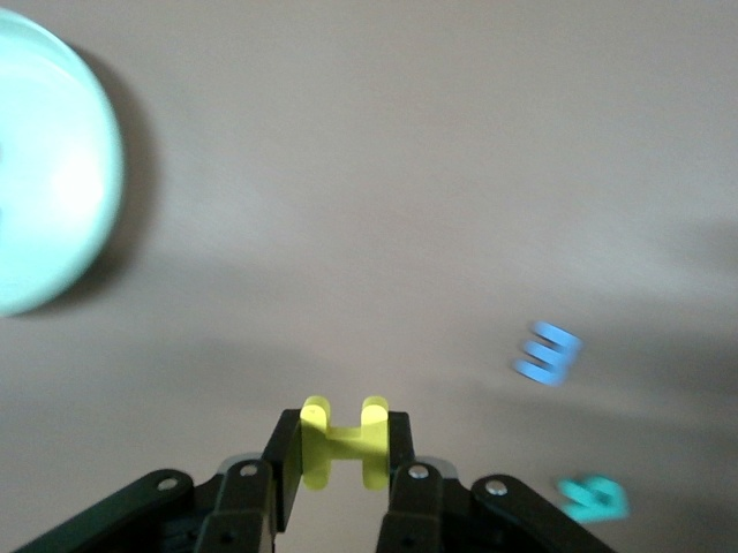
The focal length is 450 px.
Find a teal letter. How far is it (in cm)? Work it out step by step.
Pixel: (594, 497)
Opposite edges: (569, 502), (625, 494)
Size in pixels = √((625 − 569)² + (502 − 494)²) = 57 px
True size ≈ 3.7 cm
Distance from the camera = focal length × true size / size in pixels = 450 × 3.7 / 57 = 29.2 cm
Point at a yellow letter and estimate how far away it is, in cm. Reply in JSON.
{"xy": [344, 438], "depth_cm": 14.3}
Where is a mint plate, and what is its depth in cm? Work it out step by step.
Pixel: (46, 161)
Opposite edges: (62, 42), (62, 293)
Size in pixels = 293 − 42 = 251 px
True size ≈ 15.9 cm
Distance from the camera = focal length × true size / size in pixels = 450 × 15.9 / 251 = 28.5 cm
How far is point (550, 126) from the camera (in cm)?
28.6
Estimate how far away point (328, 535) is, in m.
0.303
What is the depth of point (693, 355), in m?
0.284
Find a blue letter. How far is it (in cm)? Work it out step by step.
Pixel: (548, 354)
Opposite edges: (534, 381), (561, 330)
Size in pixels = √((561 − 534)² + (381 − 330)²) = 58 px
True size ≈ 3.7 cm
Distance from the camera = focal length × true size / size in pixels = 450 × 3.7 / 58 = 28.7 cm
